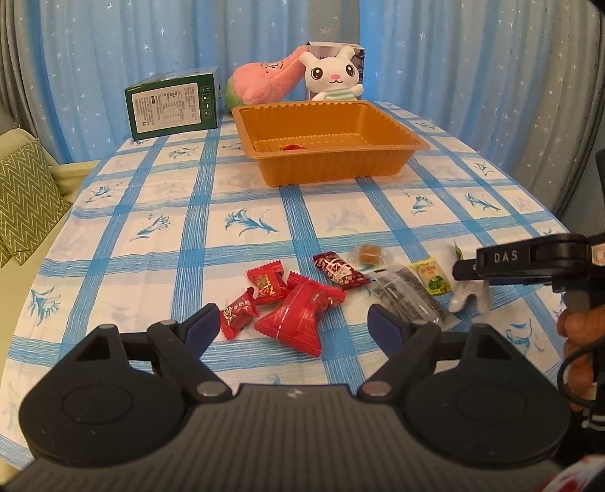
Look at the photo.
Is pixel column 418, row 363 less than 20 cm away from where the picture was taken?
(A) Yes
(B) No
(A) Yes
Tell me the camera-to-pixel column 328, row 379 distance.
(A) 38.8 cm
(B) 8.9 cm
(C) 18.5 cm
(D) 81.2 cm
(C) 18.5 cm
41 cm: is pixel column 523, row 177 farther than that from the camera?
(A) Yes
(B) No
(A) Yes
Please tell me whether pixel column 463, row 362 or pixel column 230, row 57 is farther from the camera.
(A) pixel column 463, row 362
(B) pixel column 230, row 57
(B) pixel column 230, row 57
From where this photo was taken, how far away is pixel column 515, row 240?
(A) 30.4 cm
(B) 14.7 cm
(A) 30.4 cm
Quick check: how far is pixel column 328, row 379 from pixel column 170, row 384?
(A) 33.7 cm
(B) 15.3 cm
(B) 15.3 cm
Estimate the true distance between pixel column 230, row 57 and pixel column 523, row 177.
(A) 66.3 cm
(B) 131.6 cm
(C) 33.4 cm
(B) 131.6 cm
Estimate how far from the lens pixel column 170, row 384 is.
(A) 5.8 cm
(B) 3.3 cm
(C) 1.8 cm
(A) 5.8 cm
